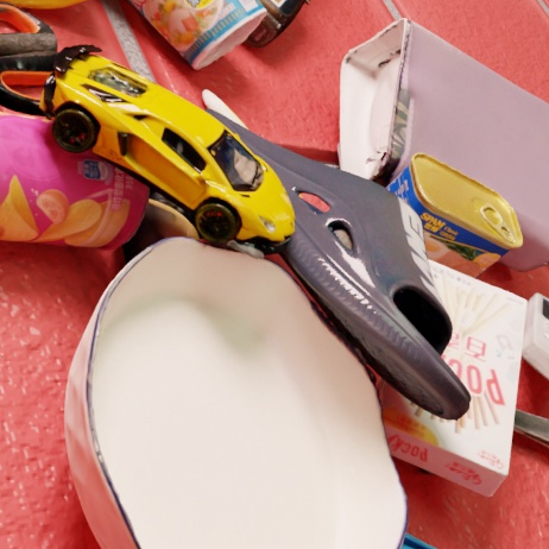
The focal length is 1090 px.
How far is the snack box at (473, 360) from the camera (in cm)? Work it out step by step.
Edge pixels: (502, 288), (425, 471)
Physical span parallel to the image plane ≈ 12.7 cm
Apparent span = √((502 − 425)² + (471 − 288)²) = 199 px
Distance from the camera = focal length × physical span ÷ apparent span = 1090 × 12.7 ÷ 199 = 69.6 cm
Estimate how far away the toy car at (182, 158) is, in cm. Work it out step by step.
Edge pixels: (50, 74), (292, 234)
Physical span parallel to the image plane ≈ 15.3 cm
Apparent span = √((292 − 50)² + (234 − 74)²) = 290 px
Distance from the camera = focal length × physical span ÷ apparent span = 1090 × 15.3 ÷ 290 = 57.5 cm
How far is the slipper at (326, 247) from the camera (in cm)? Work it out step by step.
Edge pixels: (216, 111), (454, 420)
Physical span parallel to the image plane ≈ 23.4 cm
Apparent span = √((454 − 216)² + (420 − 111)²) = 390 px
Distance from the camera = focal length × physical span ÷ apparent span = 1090 × 23.4 ÷ 390 = 65.4 cm
